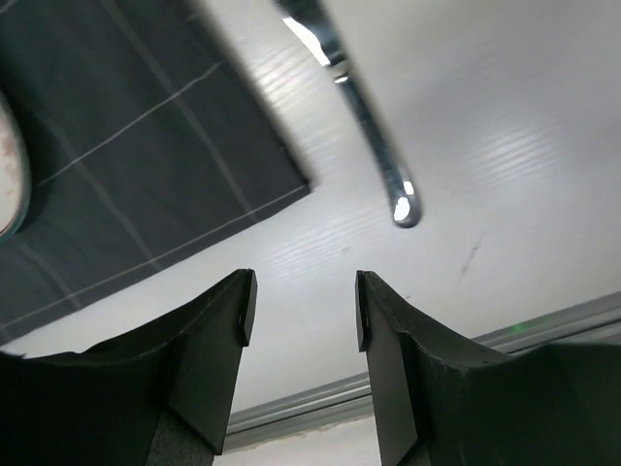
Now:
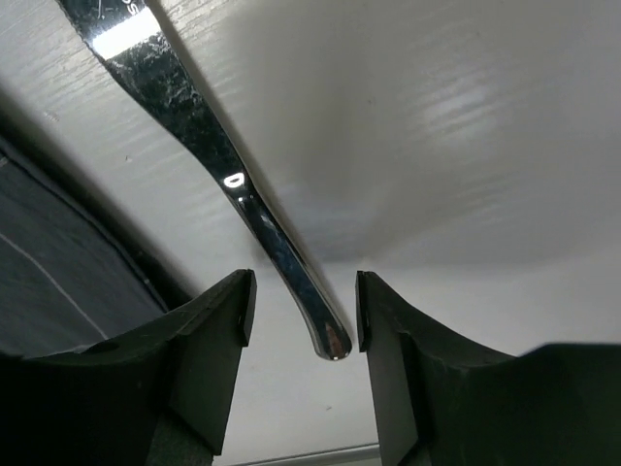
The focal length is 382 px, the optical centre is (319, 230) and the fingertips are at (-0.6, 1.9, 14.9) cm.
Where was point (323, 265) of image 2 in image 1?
[398, 133]
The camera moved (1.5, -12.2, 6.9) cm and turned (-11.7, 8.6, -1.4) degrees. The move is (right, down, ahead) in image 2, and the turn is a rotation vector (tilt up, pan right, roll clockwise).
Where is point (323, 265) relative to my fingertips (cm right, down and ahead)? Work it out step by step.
Match in image 1: (398, 133)
Lens distortion: small
Corrected for the turn = (398, 133) rotated by (11.7, -8.6, 1.4) degrees = (347, 49)
Disparity in y = 49 - 265 = -216 px
Pixels from centre = 49 - 230 = -181 px
Depth = (focal length × move down - pixels from centre × move ahead) / disparity = (382 × (-12.2) - (-181) × 6.9) / (-216) = (-4660.4 - (-1248.9)) / (-216) = -3411.5 / (-216) = 15.8 cm
Right of the camera = (x - centre x) × depth / focal length = (323 - 319) × 15.8 / 382 = 0.2 cm
Down from the camera = (y - centre y) × depth / focal length = (265 - 230) × 15.8 / 382 = 1.4 cm
From the fingertips = (right, down, depth) - fingertips = (0.2, 1.4, 15.8) - (-0.6, 1.9, 14.9) = (0.8, -0.5, 0.9) cm
If I closed now, would that point be between the fingertips? maybe
